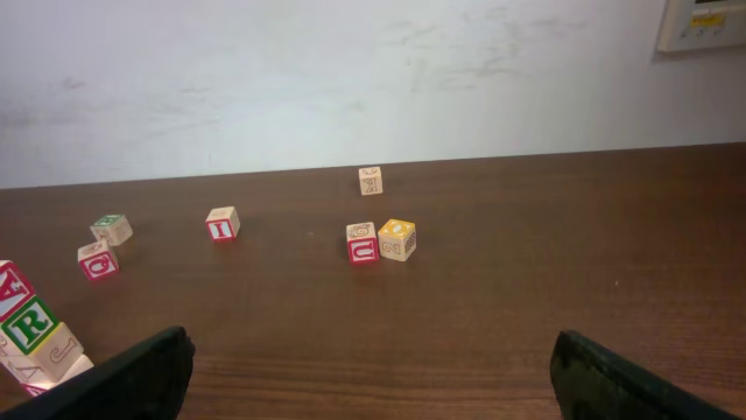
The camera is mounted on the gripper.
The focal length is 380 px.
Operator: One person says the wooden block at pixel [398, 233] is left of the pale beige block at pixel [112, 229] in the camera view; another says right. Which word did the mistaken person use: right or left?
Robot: left
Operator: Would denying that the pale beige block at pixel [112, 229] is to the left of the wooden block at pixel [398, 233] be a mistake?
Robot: yes
